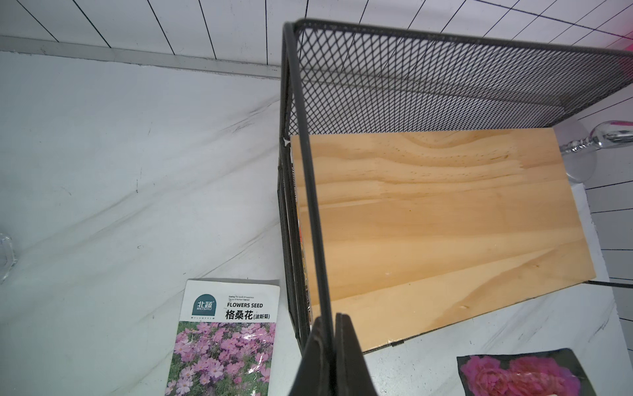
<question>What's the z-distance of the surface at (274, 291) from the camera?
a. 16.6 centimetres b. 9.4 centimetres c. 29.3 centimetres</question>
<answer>c. 29.3 centimetres</answer>
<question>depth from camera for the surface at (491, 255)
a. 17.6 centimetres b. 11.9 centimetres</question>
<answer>a. 17.6 centimetres</answer>
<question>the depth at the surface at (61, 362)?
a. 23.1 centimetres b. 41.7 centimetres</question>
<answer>a. 23.1 centimetres</answer>
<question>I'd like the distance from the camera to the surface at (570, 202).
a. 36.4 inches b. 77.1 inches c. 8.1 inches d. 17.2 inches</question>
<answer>c. 8.1 inches</answer>
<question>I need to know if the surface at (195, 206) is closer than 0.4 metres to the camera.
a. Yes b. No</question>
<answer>a. Yes</answer>
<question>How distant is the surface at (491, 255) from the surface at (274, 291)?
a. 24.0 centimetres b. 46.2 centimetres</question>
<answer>a. 24.0 centimetres</answer>
